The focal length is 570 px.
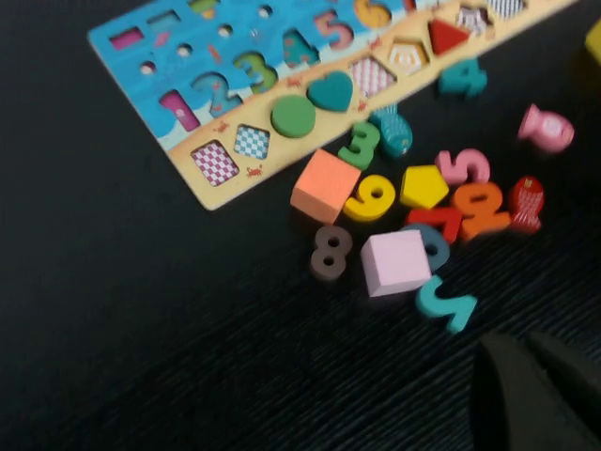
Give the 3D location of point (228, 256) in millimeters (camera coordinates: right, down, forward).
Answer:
(-55, 19, 422)

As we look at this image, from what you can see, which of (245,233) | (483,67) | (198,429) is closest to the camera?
(198,429)

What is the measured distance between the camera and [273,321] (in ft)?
1.328

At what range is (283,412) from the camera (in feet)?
1.253

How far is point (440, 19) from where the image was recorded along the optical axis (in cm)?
51.0

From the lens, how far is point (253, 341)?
0.398 meters

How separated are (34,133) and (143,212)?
11.0 cm

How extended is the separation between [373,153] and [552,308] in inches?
6.77

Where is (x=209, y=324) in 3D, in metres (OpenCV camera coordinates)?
(-0.065, 0.066, 0.401)

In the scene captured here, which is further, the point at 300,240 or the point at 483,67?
the point at 483,67

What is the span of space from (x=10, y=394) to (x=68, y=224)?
0.122 meters

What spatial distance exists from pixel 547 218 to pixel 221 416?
0.284 metres

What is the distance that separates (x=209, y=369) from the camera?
38.9cm

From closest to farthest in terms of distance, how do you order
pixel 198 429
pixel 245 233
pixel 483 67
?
pixel 198 429 < pixel 245 233 < pixel 483 67

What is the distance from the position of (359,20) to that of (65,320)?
0.343 meters

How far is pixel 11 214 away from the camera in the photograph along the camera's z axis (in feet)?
1.381

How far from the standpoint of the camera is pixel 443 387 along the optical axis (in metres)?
0.396

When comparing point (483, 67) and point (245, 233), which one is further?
point (483, 67)

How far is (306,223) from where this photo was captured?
437 mm

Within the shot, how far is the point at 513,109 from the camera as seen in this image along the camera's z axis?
1.582 feet

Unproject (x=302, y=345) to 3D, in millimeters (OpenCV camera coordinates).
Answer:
(0, 80, 400)

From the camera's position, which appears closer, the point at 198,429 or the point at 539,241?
the point at 198,429

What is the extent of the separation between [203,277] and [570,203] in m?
0.289
